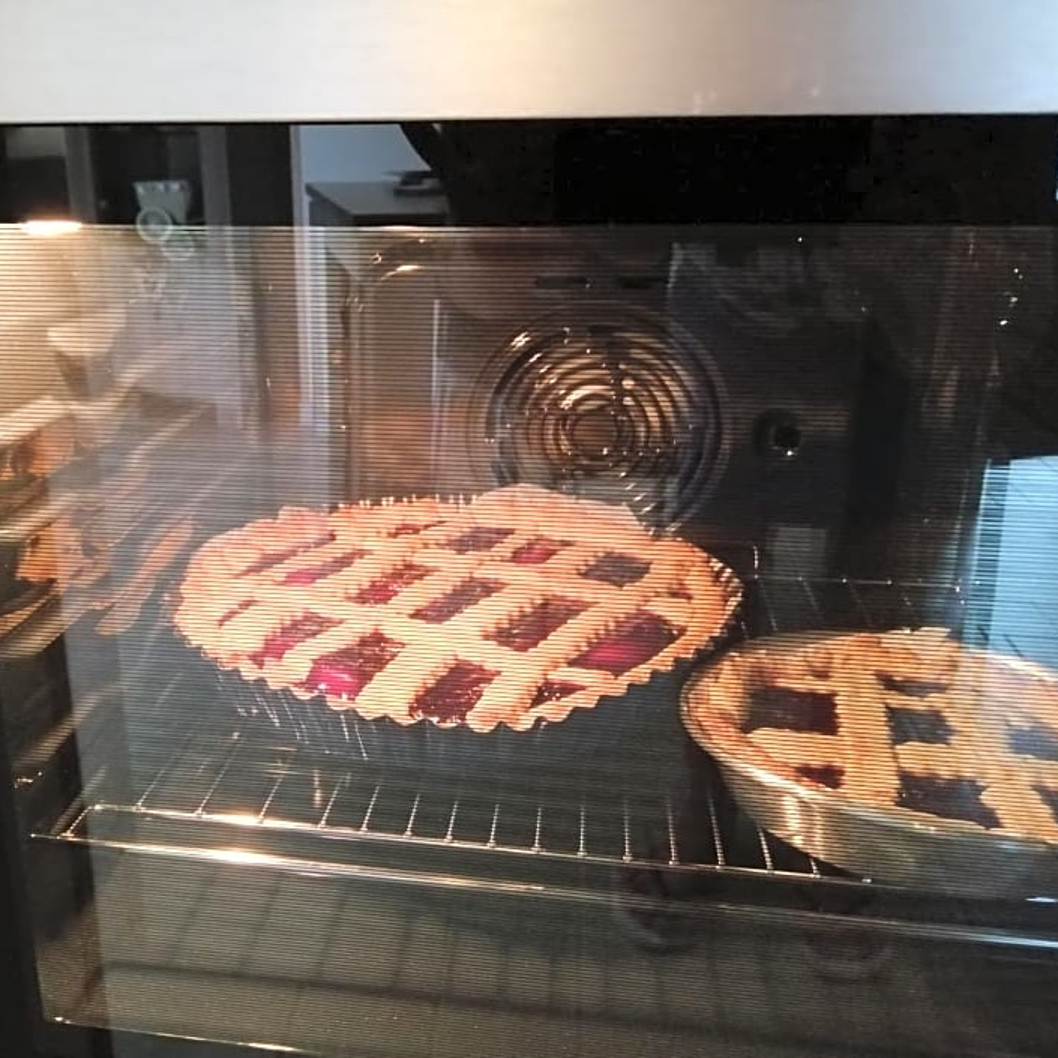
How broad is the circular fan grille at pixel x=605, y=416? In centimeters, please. 14.2 cm.
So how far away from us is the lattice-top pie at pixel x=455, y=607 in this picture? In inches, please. 45.3 in.
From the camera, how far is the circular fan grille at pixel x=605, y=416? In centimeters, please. 110.4 cm.
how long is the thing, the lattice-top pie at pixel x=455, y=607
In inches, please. 13.2 in.
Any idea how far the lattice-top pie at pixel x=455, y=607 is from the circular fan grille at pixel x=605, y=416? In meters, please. 0.150 m.
